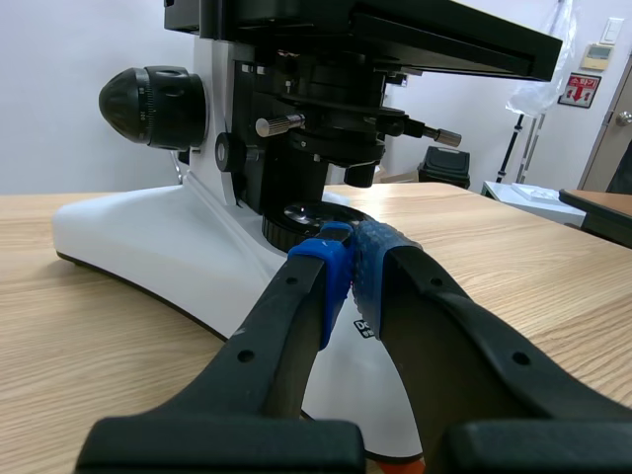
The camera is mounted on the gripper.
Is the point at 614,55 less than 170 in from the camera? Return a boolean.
true

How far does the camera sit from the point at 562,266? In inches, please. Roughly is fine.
17 in

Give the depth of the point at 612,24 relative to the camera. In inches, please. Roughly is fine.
95 in

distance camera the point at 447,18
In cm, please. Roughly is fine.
13 cm

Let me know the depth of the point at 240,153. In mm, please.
219 mm

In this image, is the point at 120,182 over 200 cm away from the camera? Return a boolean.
false

